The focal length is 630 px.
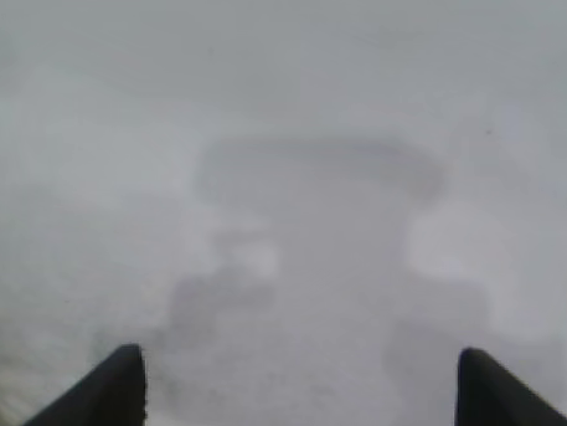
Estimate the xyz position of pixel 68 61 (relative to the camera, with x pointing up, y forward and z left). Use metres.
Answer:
(0.055, 0.235, 0.078)

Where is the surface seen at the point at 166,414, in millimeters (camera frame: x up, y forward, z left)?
(-70, 221, 40)

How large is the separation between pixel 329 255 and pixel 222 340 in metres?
0.048

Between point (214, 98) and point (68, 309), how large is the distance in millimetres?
91

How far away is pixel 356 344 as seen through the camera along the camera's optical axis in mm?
216

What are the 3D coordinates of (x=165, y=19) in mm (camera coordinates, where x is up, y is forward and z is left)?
(70, 233, 42)

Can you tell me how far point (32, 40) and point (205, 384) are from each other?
0.139 m

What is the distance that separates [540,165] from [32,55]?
184 mm

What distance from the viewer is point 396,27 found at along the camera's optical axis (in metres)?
0.223

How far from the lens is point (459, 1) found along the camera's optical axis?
0.727 ft

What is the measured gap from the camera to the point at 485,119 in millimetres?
217

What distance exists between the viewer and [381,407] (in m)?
0.213

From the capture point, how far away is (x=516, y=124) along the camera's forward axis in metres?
0.216

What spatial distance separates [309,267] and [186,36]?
3.69 inches

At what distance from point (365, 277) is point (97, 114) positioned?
0.112 m

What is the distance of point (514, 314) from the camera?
211 millimetres

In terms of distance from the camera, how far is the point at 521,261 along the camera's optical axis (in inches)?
8.36

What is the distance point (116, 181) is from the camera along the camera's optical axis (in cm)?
23.1
